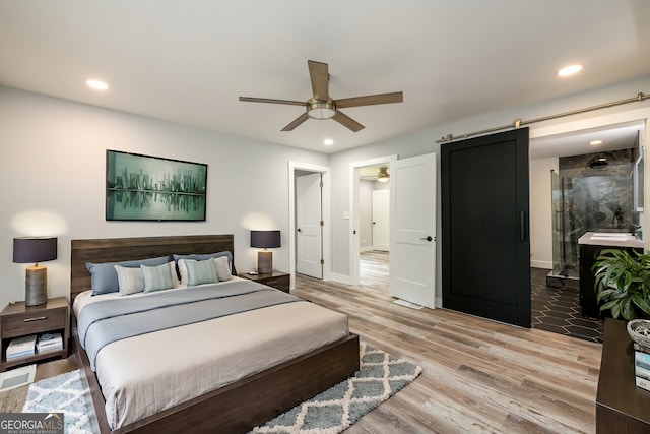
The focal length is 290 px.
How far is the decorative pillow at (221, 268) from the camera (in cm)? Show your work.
Edges: (220, 256), (225, 281)
Real span ≈ 30.8 cm
Apparent span = sqrt((225 - 220)^2 + (281 - 256)^2) = 25 px
Distance from the camera = focal length * real span / apparent span = 290 * 30.8 / 25 = 357.3 cm
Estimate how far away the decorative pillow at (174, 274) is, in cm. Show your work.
Edges: (170, 261), (177, 287)
Real span ≈ 30.4 cm
Apparent span = sqrt((177 - 170)^2 + (287 - 261)^2) = 27 px
Distance from the camera = focal length * real span / apparent span = 290 * 30.4 / 27 = 326.5 cm
